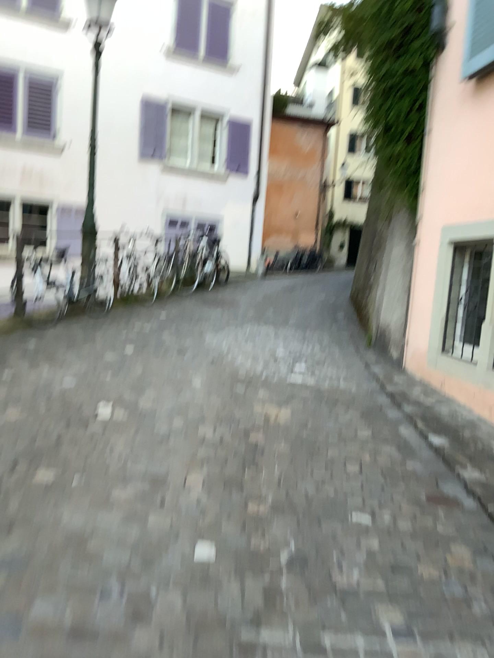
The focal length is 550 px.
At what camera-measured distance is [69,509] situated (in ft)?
7.52

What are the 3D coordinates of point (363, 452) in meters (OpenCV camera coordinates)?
(0.69, 0.77, 3.25)

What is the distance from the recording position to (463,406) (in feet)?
13.6

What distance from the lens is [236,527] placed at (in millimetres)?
2324

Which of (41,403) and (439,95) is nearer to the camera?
(41,403)

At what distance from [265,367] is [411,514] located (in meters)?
2.35

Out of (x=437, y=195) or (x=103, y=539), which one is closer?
(x=103, y=539)

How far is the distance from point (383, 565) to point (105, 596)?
107cm

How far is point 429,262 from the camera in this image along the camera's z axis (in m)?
4.78

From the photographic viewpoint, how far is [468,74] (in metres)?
4.26

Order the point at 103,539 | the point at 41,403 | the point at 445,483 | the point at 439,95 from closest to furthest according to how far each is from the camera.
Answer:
1. the point at 103,539
2. the point at 445,483
3. the point at 41,403
4. the point at 439,95

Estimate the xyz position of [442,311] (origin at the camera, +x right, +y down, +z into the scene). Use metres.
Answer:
(1.67, -0.09, 4.68)

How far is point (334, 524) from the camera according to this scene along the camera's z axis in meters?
2.44

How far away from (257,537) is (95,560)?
65 centimetres

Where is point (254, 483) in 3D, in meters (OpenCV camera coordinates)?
(0.04, 0.81, 2.75)

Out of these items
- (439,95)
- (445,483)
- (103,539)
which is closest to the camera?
(103,539)

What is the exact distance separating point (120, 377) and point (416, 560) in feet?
8.44

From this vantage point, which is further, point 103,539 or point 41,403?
point 41,403

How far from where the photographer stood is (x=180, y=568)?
201 cm

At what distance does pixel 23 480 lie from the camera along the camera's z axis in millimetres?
2482

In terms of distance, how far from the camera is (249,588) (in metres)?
1.93

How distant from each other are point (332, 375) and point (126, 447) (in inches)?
90.8

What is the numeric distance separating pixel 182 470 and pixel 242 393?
1.36 metres
